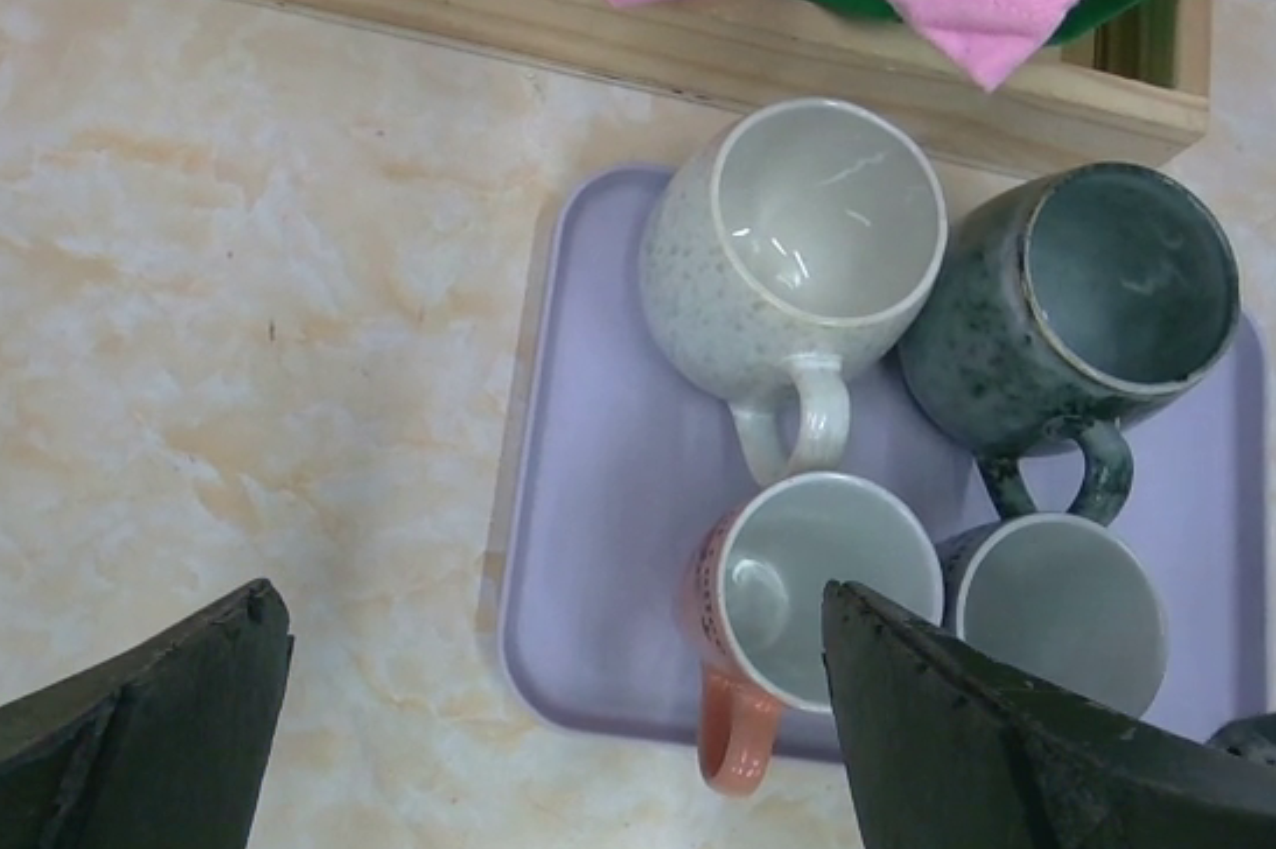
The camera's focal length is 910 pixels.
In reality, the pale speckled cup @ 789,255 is 90 mm wide.
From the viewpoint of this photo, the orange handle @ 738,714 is 269 mm away.
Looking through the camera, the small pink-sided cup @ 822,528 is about 299 mm away.
